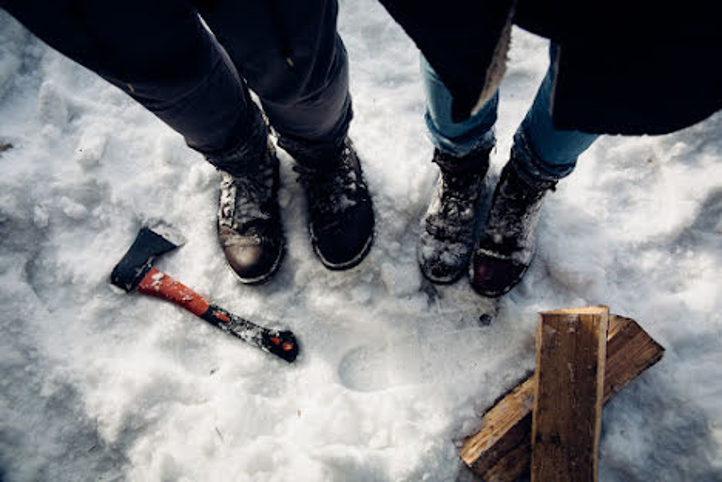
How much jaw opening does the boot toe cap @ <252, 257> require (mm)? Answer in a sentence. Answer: The breadth of the boot toe cap @ <252, 257> is about 102mm.
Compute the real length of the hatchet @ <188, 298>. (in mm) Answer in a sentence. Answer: The maximum extent of the hatchet @ <188, 298> is roughly 344mm.
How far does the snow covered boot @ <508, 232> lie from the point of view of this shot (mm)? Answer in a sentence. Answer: From the viewpoint of this photo, the snow covered boot @ <508, 232> is 701mm away.
